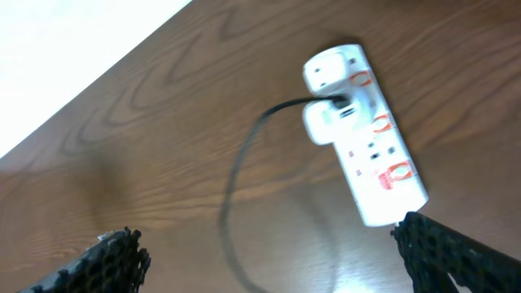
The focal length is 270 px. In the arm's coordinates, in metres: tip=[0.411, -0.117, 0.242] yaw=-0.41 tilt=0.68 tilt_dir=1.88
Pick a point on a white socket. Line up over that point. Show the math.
White socket: pixel (367, 146)
Where the gripper would land: (355, 188)
Offset right in the picture ≈ 0.014 m
Offset up in the picture ≈ 0.046 m
Picture right, in the arm's axes = (cos(yaw), sin(yaw)) = (cos(-0.41), sin(-0.41)) = (0.917, -0.399)
Picture up, in the arm's axes = (-sin(yaw), cos(yaw)) = (0.399, 0.917)
Move = offset right * picture right + offset up * picture up = 0.014 * (0.917, -0.399) + 0.046 * (0.399, 0.917) = (0.031, 0.037) m
Goal = tip + move = (0.411, -0.117) + (0.031, 0.037) = (0.442, -0.080) m
Length of the move = sqrt(0.031^2 + 0.037^2) = 0.048 m
Lined up before moving (within 0.02 m)? 0.048 >= 0.02, so no
